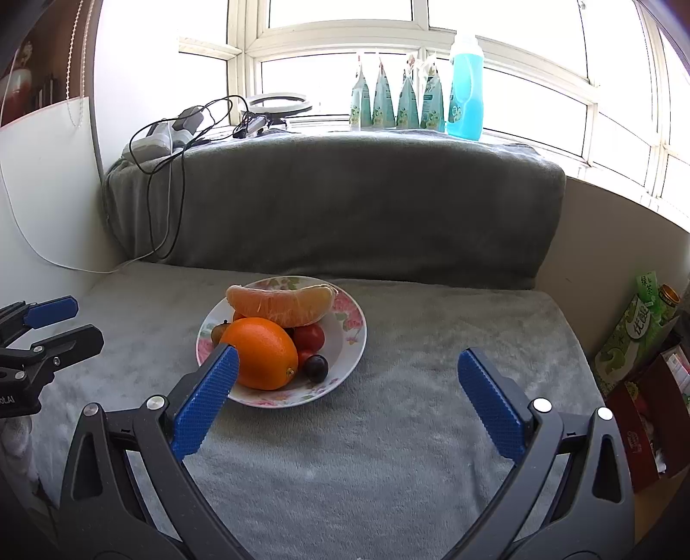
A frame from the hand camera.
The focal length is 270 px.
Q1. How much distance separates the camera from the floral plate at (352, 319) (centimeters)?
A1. About 27.8 cm.

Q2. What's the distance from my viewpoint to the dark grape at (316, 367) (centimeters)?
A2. About 21.5 cm.

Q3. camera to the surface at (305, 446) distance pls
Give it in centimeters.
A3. About 18.3 cm.

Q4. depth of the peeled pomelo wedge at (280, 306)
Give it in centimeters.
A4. About 24.9 cm.

